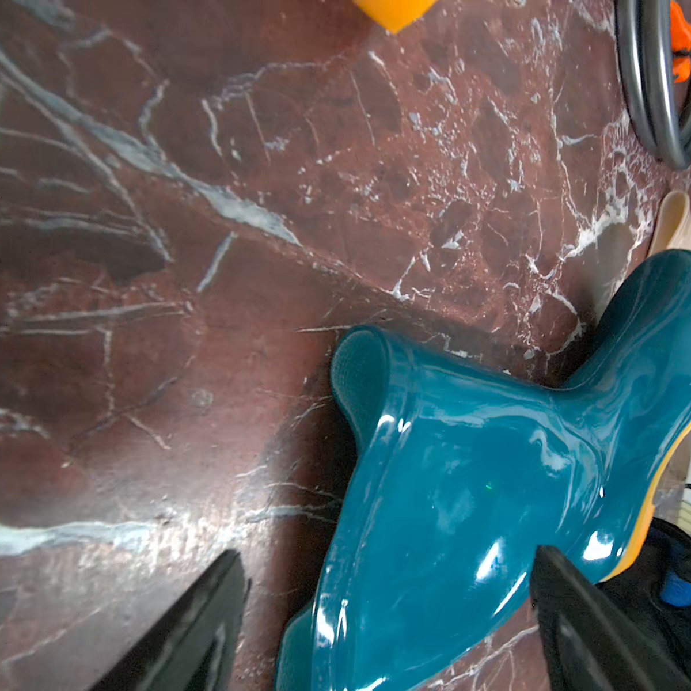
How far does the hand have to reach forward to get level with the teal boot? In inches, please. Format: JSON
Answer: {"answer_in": 2.9}
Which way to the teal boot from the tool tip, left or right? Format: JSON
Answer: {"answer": "right"}
